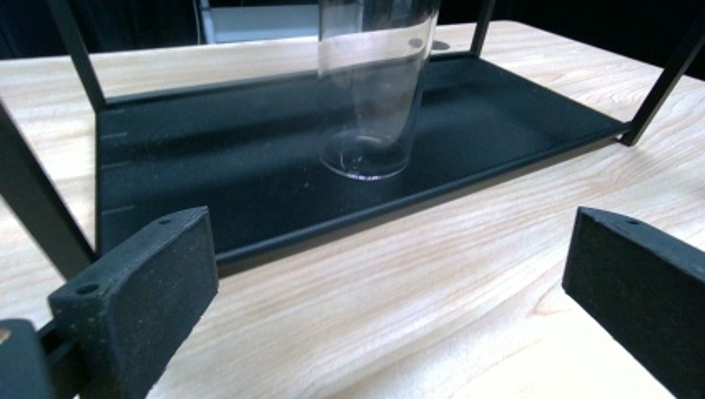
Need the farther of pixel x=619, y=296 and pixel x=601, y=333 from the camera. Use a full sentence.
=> Comparing how far pixel x=619, y=296 and pixel x=601, y=333 are from the camera, the farther is pixel x=601, y=333.
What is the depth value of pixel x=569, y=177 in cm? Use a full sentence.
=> The distance from the camera to pixel x=569, y=177 is 26.8 centimeters.
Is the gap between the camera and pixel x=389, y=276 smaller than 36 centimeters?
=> yes
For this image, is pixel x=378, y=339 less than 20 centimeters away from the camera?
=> yes
